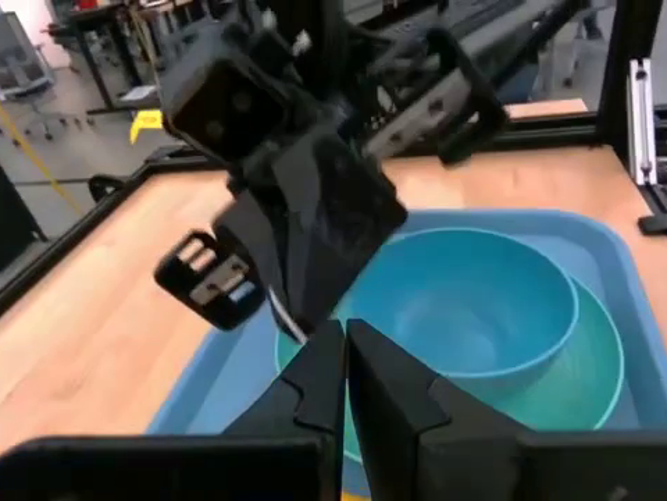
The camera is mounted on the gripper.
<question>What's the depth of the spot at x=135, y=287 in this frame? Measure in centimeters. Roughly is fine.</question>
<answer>53cm</answer>
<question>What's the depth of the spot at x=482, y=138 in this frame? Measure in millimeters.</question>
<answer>200mm</answer>
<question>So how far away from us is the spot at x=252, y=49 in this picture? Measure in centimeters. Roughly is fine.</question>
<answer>21cm</answer>
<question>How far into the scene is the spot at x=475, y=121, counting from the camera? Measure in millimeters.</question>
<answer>199mm</answer>
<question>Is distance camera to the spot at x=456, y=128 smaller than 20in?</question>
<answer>Yes</answer>
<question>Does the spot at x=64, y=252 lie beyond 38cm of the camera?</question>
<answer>Yes</answer>
